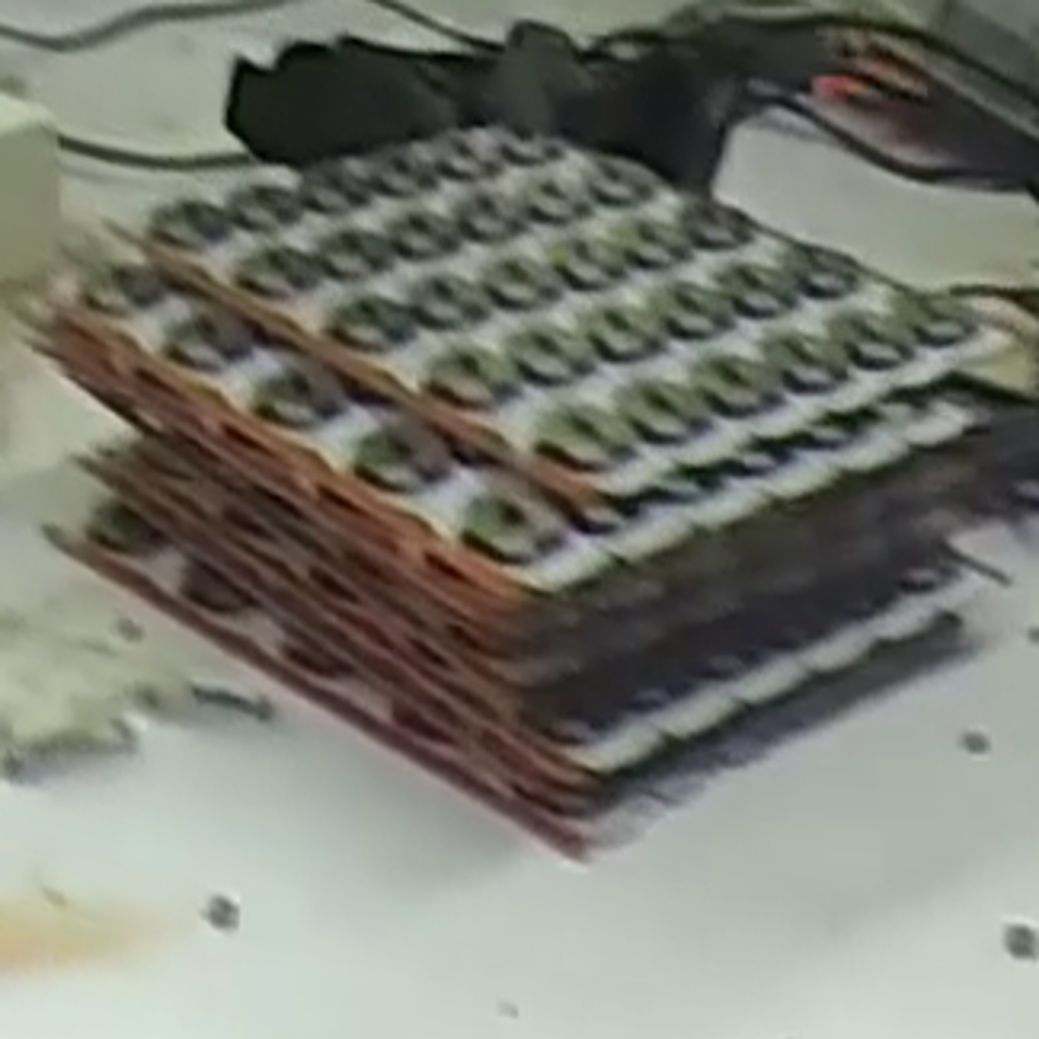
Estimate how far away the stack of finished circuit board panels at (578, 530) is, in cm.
47.5
